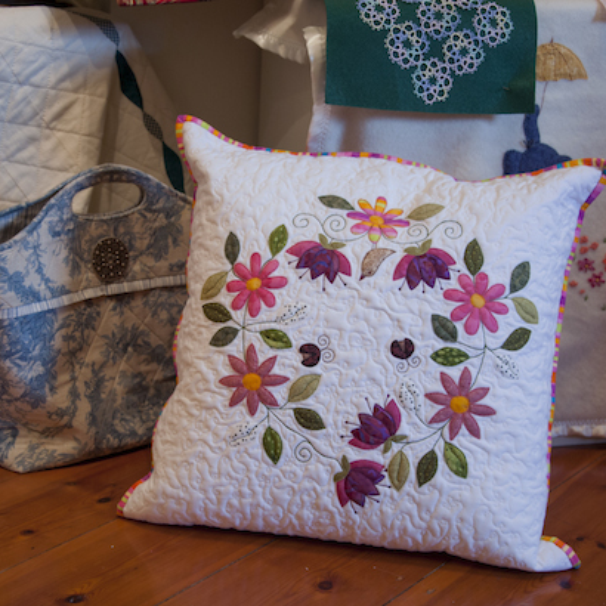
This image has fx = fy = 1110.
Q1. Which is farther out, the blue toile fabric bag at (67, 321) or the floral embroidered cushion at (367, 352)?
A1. Of the blue toile fabric bag at (67, 321) and the floral embroidered cushion at (367, 352), the camera is farther from the blue toile fabric bag.

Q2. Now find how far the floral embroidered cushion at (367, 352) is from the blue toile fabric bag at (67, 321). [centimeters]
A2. Going straight from the blue toile fabric bag at (67, 321) to the floral embroidered cushion at (367, 352) covers 37.4 cm.

